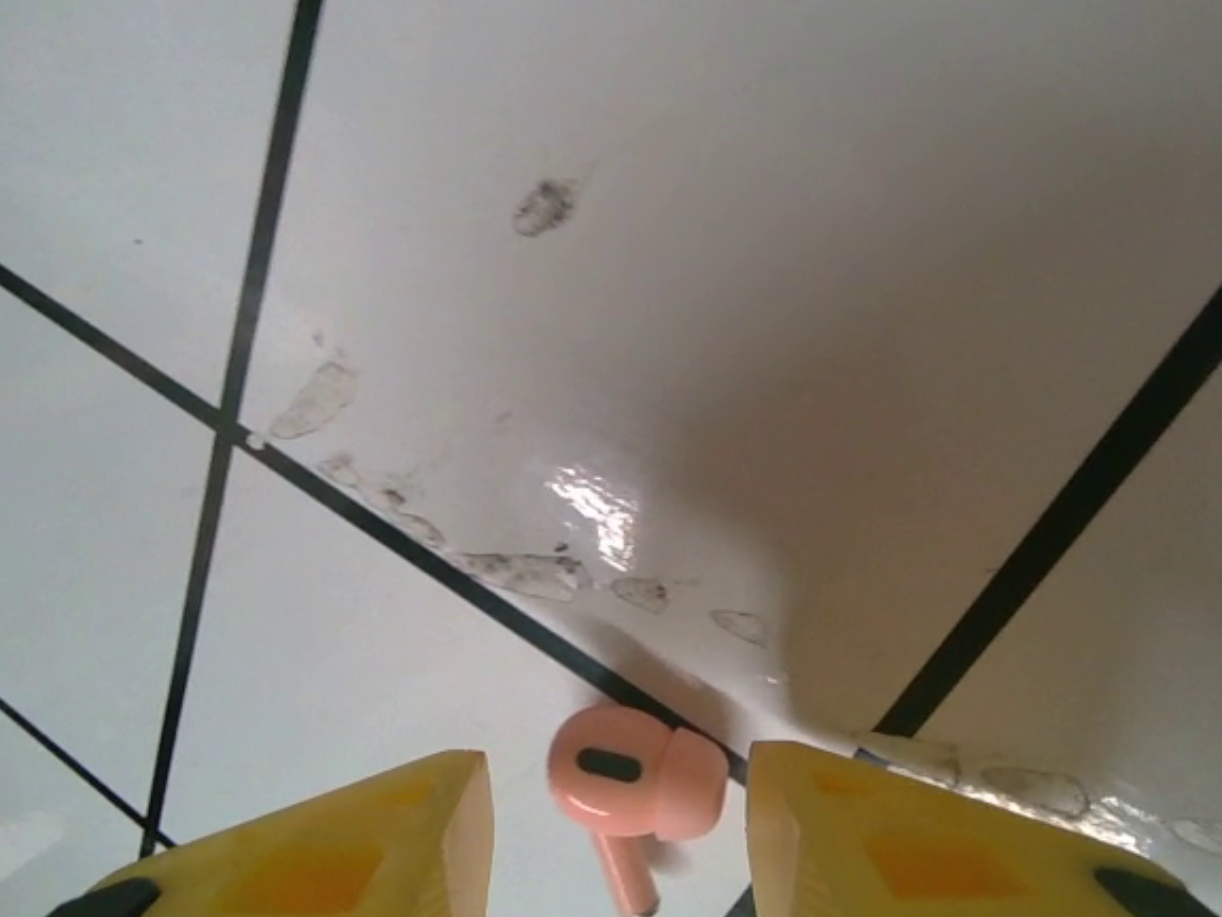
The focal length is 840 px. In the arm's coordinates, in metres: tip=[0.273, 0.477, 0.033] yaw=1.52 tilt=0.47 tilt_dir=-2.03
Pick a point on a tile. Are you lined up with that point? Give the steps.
Tile: at (535, 209)
Going straight down, the gripper lands at: (636, 760)
Gap right in the picture ≈ -0.014 m
Gap up in the picture ≈ 0.062 m
Picture right, in the arm's axes = (cos(yaw), sin(yaw)) = (cos(1.52), sin(1.52)) = (0.051, 0.999)
Picture up, in the arm's axes = (-sin(yaw), cos(yaw)) = (-0.999, 0.051)
Move = gap right × picture right + gap up × picture up = -0.014 × (0.051, 0.999) + 0.062 × (-0.999, 0.051) = (-0.063, -0.011) m
Target = tip + move = (0.273, 0.477) + (-0.063, -0.011) = (0.210, 0.466) m
Length of the move = √((-0.063)² + (-0.011)²) = 0.064 m
Lined up (within 0.02 m)? 0.064 ≥ 0.02, so no
